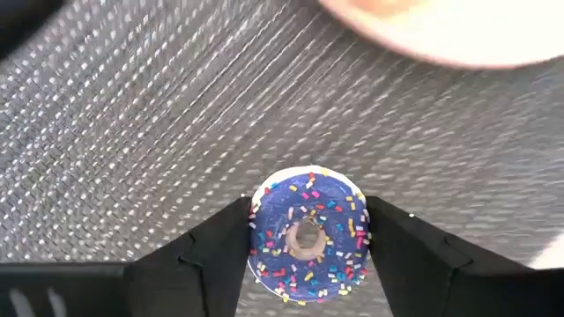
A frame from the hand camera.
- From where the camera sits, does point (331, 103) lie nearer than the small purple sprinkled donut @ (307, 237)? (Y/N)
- N
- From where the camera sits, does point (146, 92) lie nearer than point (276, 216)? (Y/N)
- N
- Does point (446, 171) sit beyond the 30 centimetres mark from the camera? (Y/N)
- N
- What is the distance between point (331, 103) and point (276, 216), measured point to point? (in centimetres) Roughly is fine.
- 6 centimetres
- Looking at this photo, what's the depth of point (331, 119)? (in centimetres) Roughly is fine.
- 14 centimetres
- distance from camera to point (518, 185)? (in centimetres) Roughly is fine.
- 14 centimetres
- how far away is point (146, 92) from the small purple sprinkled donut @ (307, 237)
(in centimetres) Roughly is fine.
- 10 centimetres
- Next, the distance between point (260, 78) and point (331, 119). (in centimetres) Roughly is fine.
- 4 centimetres
